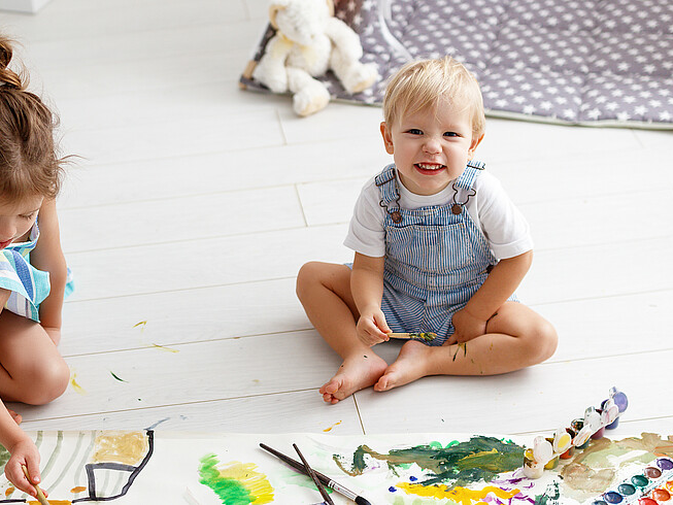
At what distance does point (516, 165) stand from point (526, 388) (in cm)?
54

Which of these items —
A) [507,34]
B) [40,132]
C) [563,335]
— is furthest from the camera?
[507,34]

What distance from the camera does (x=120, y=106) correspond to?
183cm

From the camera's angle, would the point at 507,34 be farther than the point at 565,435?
Yes

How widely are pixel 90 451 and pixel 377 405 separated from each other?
34 centimetres

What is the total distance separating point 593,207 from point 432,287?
43cm

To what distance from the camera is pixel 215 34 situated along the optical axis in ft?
6.84

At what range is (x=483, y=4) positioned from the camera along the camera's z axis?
6.77ft

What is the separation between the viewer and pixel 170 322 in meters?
1.30

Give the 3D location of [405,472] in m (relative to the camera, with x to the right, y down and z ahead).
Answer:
(0.07, 0.23, 1.07)

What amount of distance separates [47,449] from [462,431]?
0.46 m

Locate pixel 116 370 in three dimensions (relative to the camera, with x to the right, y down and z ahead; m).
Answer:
(-0.27, 0.15, 1.21)

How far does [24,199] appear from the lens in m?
0.89

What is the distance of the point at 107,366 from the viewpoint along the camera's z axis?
1.22 m

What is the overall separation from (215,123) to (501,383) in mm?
799

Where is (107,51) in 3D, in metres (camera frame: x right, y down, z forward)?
(-0.48, -0.42, 2.03)

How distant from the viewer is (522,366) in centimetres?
120

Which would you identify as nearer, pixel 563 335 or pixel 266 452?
pixel 266 452

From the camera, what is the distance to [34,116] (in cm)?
88

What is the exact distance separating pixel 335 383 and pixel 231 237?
0.39m

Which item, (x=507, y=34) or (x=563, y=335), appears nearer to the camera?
(x=563, y=335)

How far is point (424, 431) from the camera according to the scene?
3.72 ft

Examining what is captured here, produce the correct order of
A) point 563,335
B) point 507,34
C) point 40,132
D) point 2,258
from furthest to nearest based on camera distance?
point 507,34 > point 563,335 > point 2,258 > point 40,132
